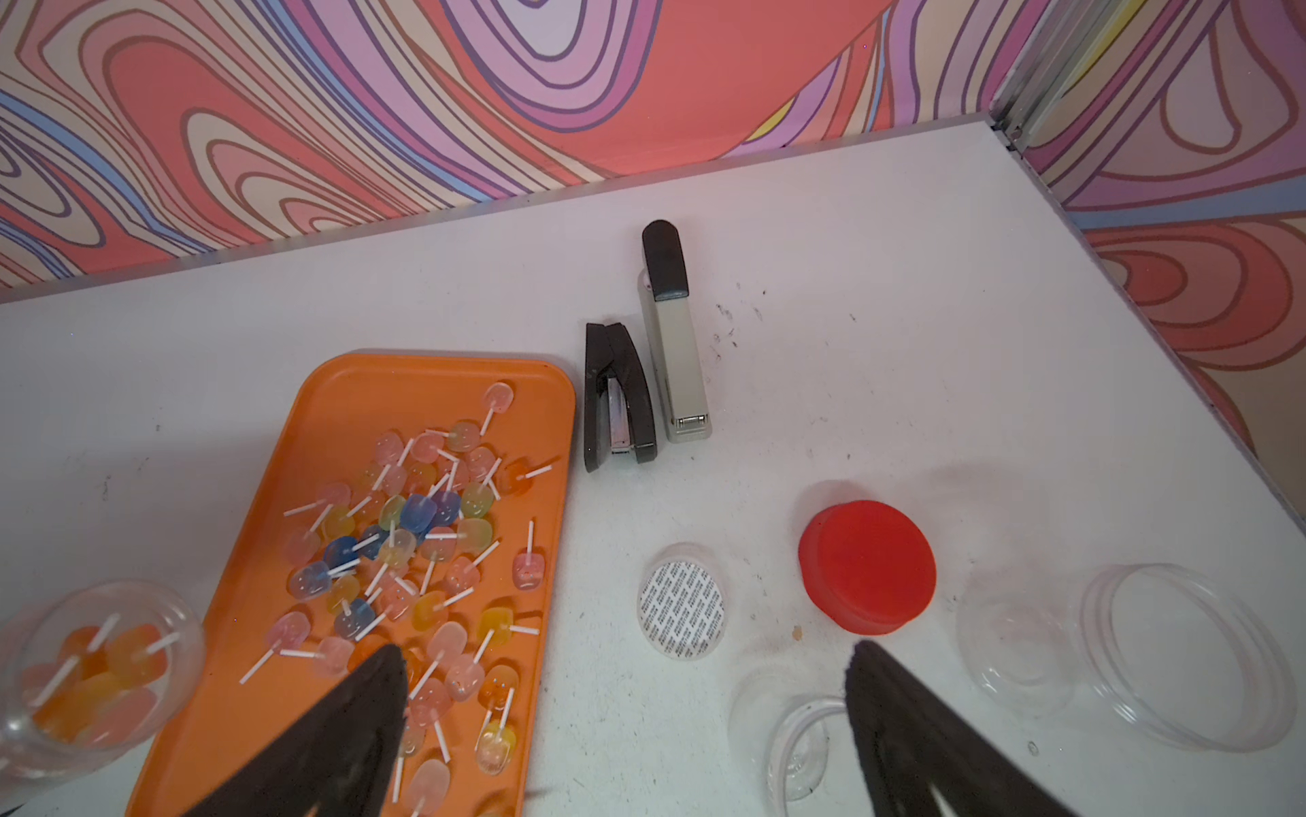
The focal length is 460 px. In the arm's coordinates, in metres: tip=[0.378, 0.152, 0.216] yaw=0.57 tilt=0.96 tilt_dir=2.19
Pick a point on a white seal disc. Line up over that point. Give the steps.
White seal disc: pixel (682, 598)
Spot straight below the gripper: (655, 669)
Error right in the picture ≈ 0.017 m
Error up in the picture ≈ 0.038 m
Picture right, in the arm's axes = (cos(yaw), sin(yaw)) = (cos(0.57), sin(0.57)) = (0.842, 0.540)
Picture up, in the arm's axes = (-sin(yaw), cos(yaw)) = (-0.540, 0.842)
Move = error right × picture right + error up × picture up = 0.017 × (0.842, 0.540) + 0.038 × (-0.540, 0.842) = (-0.006, 0.041) m
New position = tip + move = (0.378, 0.152) + (-0.006, 0.041) = (0.372, 0.193) m
Length of the move = √((-0.006)² + 0.041²) = 0.041 m
Lined up before moving (within 0.02 m)? 0.041 ≥ 0.02, so no
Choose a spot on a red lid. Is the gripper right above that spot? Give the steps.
Red lid: pixel (866, 566)
Spot straight below the gripper: (655, 669)
Error right in the picture ≈ 0.121 m
Error up in the picture ≈ 0.050 m
Picture right, in the arm's axes = (cos(yaw), sin(yaw)) = (cos(0.57), sin(0.57)) = (0.842, 0.540)
Picture up, in the arm's axes = (-sin(yaw), cos(yaw)) = (-0.540, 0.842)
Move = error right × picture right + error up × picture up = 0.121 × (0.842, 0.540) + 0.050 × (-0.540, 0.842) = (0.075, 0.107) m
New position = tip + move = (0.378, 0.152) + (0.075, 0.107) = (0.453, 0.259) m
Length of the move = √(0.075² + 0.107²) = 0.131 m
Lined up (within 0.02 m)? 0.131 ≥ 0.02, so no
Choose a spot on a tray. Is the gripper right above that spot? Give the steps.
Tray: pixel (437, 375)
Spot straight below the gripper: (655, 669)
Error right in the picture ≈ -0.173 m
Error up in the picture ≈ 0.193 m
Picture right, in the arm's axes = (cos(yaw), sin(yaw)) = (cos(0.57), sin(0.57)) = (0.842, 0.540)
Picture up, in the arm's axes = (-sin(yaw), cos(yaw)) = (-0.540, 0.842)
Move = error right × picture right + error up × picture up = -0.173 × (0.842, 0.540) + 0.193 × (-0.540, 0.842) = (-0.250, 0.069) m
New position = tip + move = (0.378, 0.152) + (-0.250, 0.069) = (0.128, 0.221) m
Length of the move = √((-0.250)² + 0.069²) = 0.259 m
Lined up (within 0.02 m)? 0.259 ≥ 0.02, so no
